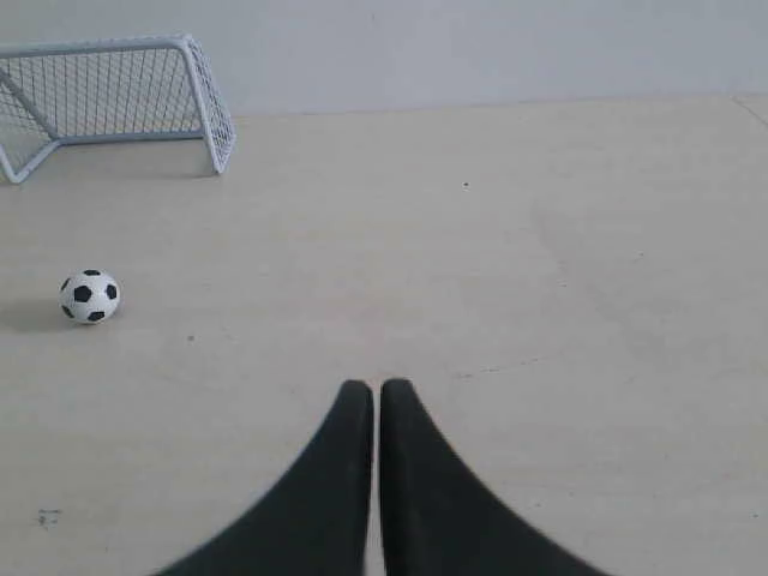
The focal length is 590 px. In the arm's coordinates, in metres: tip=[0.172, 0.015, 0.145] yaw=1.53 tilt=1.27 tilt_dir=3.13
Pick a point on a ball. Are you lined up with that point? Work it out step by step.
Ball: at (90, 297)
Where the gripper would land if it went straight down: below the image
Gap right in the image ~ -0.195 m
Gap up in the image ~ 0.211 m
Image right, in the arm's axes = (cos(yaw), sin(yaw)) = (cos(1.53), sin(1.53)) = (0.041, 0.999)
Image up, in the arm's axes = (-sin(yaw), cos(yaw)) = (-0.999, 0.041)
Move = gap right * image right + gap up * image up = -0.195 * (0.041, 0.999) + 0.211 * (-0.999, 0.041) = (-0.219, -0.186) m
New position = tip + move = (0.172, 0.015) + (-0.219, -0.186) = (-0.047, -0.171) m
Length of the move = sqrt((-0.219)**2 + (-0.186)**2) = 0.287 m
Lined up (within 0.02 m)? 0.287 >= 0.02, so no
